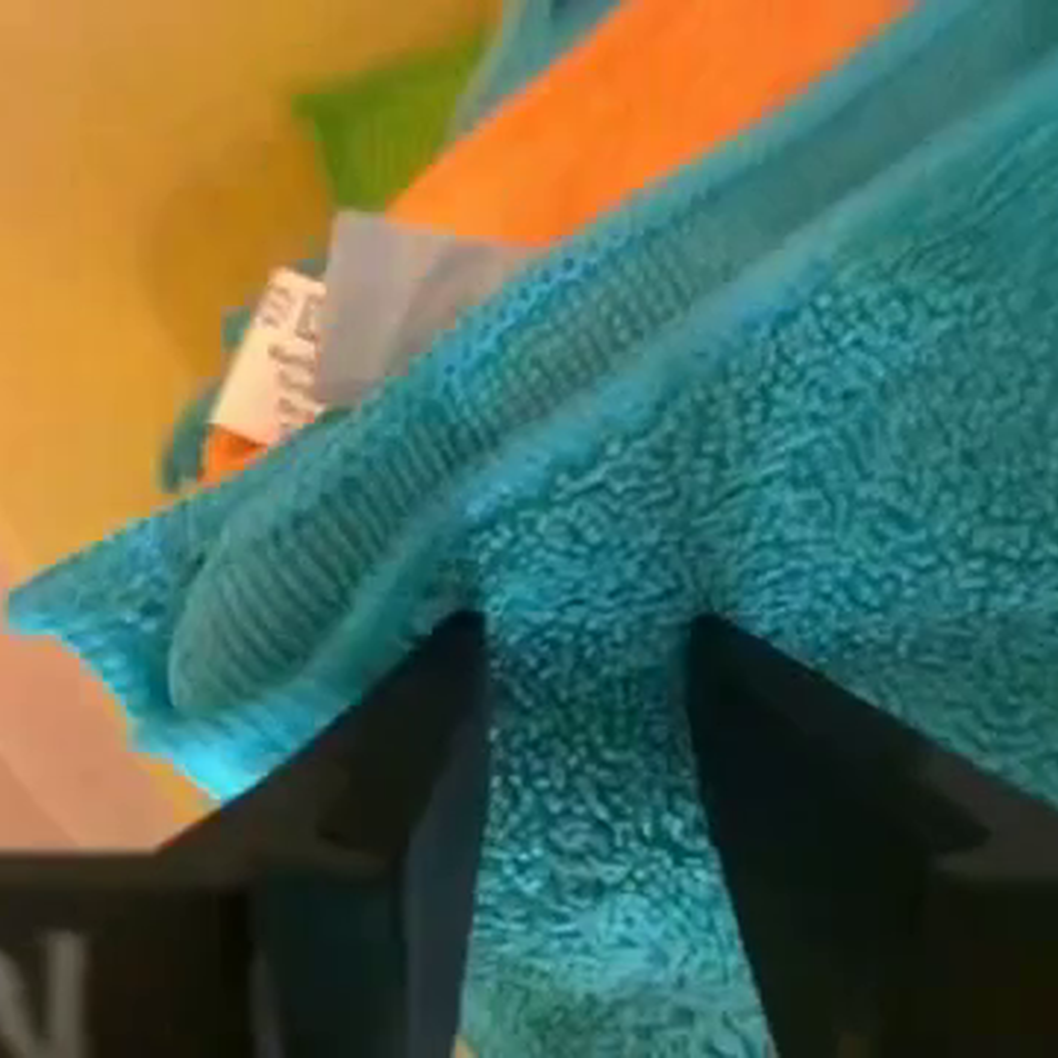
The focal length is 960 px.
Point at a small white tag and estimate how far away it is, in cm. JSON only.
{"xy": [263, 407], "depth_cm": 11.4}
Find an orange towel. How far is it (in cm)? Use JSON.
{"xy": [689, 69], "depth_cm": 11.1}
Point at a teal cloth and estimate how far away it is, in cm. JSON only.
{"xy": [956, 398], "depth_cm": 10.7}
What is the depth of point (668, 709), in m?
0.111
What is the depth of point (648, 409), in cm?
10.4
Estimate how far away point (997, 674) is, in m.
0.109
